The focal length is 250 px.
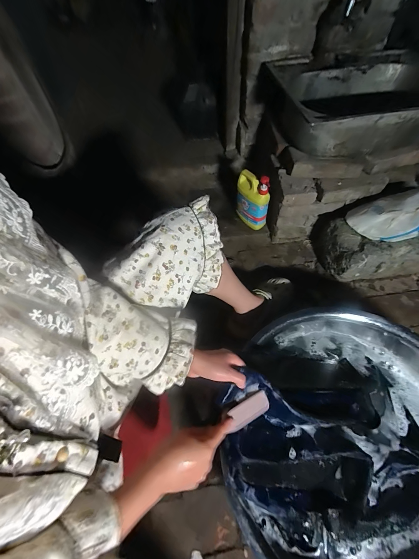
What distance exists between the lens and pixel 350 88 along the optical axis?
866mm

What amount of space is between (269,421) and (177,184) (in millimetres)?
1120

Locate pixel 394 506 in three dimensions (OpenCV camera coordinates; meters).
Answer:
(0.368, 0.450, 0.490)

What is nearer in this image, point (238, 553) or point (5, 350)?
point (5, 350)

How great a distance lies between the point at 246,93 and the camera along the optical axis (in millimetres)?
958

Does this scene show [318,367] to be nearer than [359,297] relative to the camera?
Yes

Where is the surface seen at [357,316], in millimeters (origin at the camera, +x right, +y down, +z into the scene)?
(399, 101, 666)

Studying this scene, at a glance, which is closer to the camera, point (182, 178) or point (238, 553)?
point (238, 553)

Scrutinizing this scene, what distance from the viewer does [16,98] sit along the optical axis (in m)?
0.947

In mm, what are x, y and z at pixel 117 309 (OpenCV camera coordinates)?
(-148, 48, 397)

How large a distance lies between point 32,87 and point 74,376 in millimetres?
1245

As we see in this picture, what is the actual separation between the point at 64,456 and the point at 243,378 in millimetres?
292

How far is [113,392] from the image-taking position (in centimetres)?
42.5

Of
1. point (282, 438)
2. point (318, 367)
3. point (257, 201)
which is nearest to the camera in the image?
point (282, 438)

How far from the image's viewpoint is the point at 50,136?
1073mm

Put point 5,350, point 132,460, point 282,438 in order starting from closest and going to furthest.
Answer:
point 5,350 → point 132,460 → point 282,438

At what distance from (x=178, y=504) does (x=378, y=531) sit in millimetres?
413

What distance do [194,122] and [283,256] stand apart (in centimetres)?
94.9

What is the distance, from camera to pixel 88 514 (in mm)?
287

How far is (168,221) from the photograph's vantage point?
0.459 m

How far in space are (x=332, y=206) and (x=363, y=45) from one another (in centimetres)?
50.8

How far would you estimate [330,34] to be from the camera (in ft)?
2.581

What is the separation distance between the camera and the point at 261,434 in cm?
51.1
